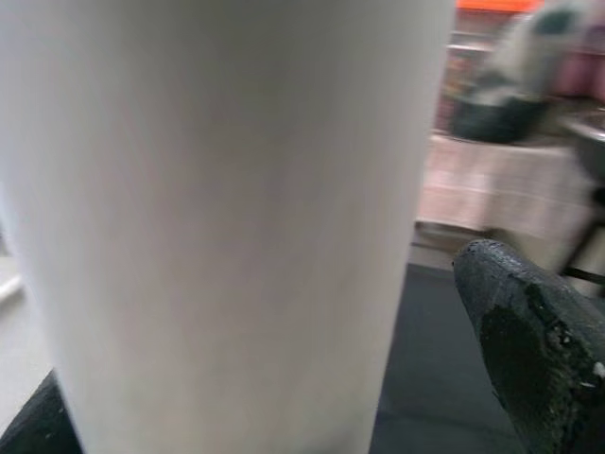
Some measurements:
- Camera distance of the spot at pixel (536, 169)?
- I'd estimate 81.9 cm.
- In this image, which is closer: the spot at pixel (544, 46) or the spot at pixel (525, 273)?
- The closer one is the spot at pixel (525, 273).
- Using depth, how far is the spot at pixel (560, 237) from the spot at pixel (506, 164)?
- Approximately 20.8 cm.
- the depth at the spot at pixel (506, 164)?
- It's about 82.6 cm away.
- depth from camera for the spot at pixel (458, 111)
- 82.3 cm or so.
- Which is further into the scene, the spot at pixel (528, 385) or the spot at pixel (560, 237)?
- The spot at pixel (560, 237) is the farther one.
